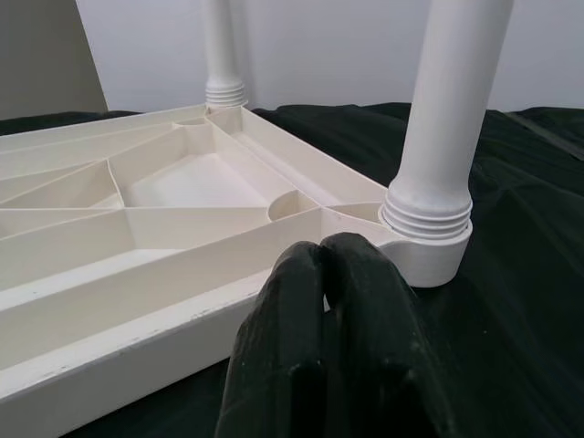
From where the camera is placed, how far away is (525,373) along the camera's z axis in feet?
0.493

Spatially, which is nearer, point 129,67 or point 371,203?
point 371,203

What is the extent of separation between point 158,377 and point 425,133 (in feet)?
0.518

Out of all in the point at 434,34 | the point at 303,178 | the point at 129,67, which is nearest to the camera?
the point at 434,34

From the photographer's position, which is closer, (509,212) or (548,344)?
(548,344)

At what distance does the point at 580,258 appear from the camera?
20.4cm

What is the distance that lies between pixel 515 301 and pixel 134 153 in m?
0.284

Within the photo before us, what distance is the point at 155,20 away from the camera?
0.435 metres

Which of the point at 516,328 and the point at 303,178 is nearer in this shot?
the point at 516,328

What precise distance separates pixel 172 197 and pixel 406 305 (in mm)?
251

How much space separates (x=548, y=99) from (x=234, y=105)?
35.4 centimetres

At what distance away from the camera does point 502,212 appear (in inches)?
9.74

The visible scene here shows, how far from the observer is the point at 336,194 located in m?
0.271

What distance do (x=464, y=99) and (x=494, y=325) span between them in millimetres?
105

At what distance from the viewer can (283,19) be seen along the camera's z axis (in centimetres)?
41.6

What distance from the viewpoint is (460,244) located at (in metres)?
0.187

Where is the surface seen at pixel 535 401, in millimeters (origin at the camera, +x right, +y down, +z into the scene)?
(92, 72, 140)

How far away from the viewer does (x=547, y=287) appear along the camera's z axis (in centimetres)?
18.9

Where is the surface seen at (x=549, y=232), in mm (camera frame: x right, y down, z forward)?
(157, 12, 224)

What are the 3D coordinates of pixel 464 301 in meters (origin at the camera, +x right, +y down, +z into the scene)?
(0.087, 0.045, 0.185)

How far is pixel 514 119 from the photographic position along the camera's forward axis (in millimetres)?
411

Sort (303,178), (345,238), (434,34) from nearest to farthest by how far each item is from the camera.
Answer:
(345,238)
(434,34)
(303,178)

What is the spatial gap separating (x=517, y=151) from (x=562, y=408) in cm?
27.0
